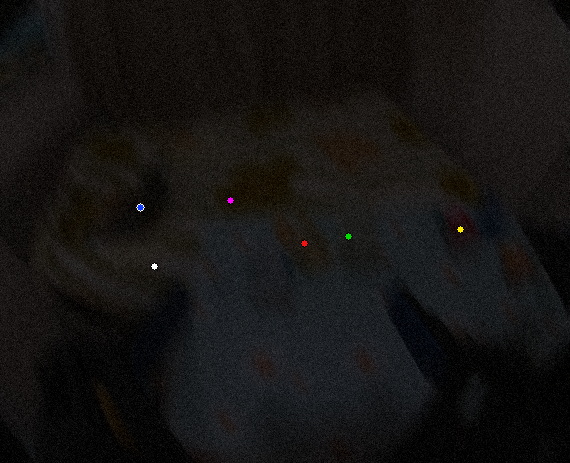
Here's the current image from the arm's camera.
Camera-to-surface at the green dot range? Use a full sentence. The distance from the camera to the surface at the green dot is 33 centimetres.
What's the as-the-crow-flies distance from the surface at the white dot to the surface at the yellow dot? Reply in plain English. Straight-line distance, the surface at the white dot to the surface at the yellow dot: 78 centimetres.
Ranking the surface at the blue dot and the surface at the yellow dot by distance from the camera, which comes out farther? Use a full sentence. When the surface at the blue dot and the surface at the yellow dot are compared by camera distance, the farther is the surface at the blue dot.
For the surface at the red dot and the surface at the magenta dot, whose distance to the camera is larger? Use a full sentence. Between the surface at the red dot and the surface at the magenta dot, the object deeper in the scene is the surface at the magenta dot.
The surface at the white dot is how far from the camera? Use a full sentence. The camera sees the surface at the white dot at a depth of 64 centimetres.
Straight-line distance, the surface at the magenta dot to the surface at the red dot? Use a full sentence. The vector from the surface at the magenta dot to the surface at the red dot has a length of 50 centimetres.
